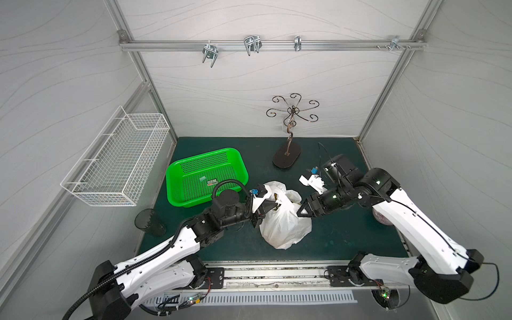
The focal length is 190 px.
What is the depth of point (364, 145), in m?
1.265
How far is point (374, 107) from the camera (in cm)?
108.4
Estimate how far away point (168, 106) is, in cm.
107.4
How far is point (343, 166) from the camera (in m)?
0.505
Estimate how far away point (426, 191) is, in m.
0.784
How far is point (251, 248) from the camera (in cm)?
82.3
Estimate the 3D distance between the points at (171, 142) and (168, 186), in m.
0.415
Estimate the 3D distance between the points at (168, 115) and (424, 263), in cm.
123.4
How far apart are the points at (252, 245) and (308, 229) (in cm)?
24.7
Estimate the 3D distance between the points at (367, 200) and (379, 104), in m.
0.818
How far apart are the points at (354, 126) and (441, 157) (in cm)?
52.7
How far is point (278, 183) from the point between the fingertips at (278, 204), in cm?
8.5
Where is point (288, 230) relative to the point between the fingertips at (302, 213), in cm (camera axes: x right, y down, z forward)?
-3.8, 7.0, 4.1
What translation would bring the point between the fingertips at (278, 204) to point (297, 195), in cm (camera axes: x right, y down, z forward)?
7.7, -2.0, 5.1
